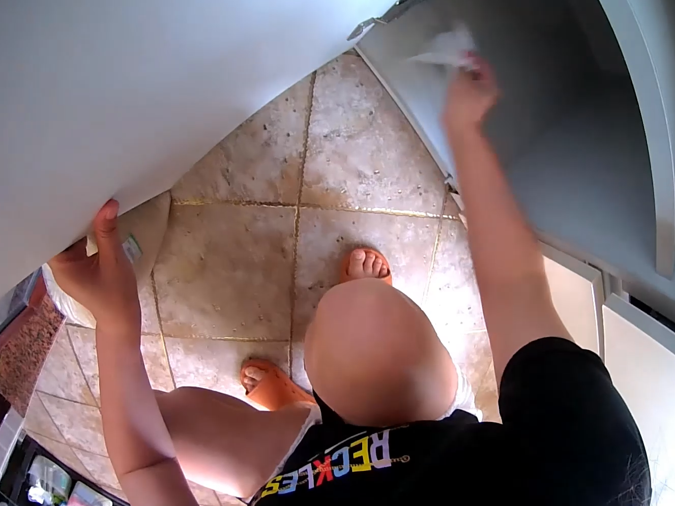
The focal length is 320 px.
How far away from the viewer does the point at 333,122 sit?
21.12 inches

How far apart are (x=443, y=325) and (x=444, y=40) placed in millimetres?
638

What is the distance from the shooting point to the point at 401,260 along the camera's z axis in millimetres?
653

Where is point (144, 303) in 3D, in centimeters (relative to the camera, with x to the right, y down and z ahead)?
(-42.2, 10.7, 58.5)

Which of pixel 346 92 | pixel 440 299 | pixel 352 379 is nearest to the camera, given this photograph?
pixel 352 379

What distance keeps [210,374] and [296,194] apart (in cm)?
47.0

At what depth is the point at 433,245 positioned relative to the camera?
0.66m

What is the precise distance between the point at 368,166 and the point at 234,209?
262mm

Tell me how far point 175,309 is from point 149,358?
6.91 inches

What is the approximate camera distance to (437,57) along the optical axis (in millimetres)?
358

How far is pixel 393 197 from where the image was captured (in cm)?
60.2

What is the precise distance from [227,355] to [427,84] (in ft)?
2.19

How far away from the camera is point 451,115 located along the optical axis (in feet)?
1.12

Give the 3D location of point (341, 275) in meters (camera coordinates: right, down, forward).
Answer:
(0.007, 0.045, 0.628)

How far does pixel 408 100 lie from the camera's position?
40.9 cm

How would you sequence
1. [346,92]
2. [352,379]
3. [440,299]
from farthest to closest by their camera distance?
1. [440,299]
2. [346,92]
3. [352,379]

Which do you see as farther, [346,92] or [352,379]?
[346,92]

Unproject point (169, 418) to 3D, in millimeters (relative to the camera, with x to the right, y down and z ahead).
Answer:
(-234, 226, 343)

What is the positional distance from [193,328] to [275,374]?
20.7cm

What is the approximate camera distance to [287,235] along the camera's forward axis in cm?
58.9

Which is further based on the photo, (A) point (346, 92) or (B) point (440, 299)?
(B) point (440, 299)

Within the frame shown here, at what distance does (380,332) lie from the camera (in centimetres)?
23.7
